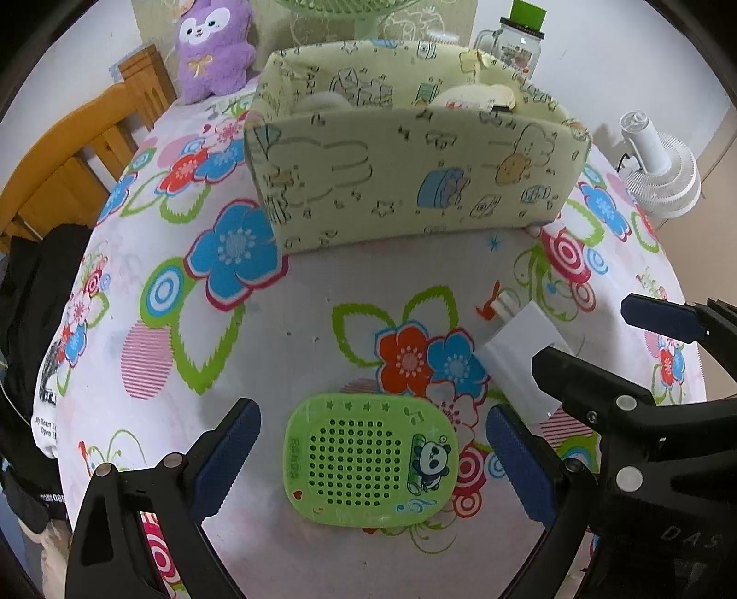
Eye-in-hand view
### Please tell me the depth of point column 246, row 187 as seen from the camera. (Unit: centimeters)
roughly 20.2 cm

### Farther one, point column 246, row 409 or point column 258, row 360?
point column 258, row 360

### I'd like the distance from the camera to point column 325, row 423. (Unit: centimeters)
roughly 13.6 cm

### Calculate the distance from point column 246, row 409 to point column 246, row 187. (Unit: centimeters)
roughly 18.7 cm

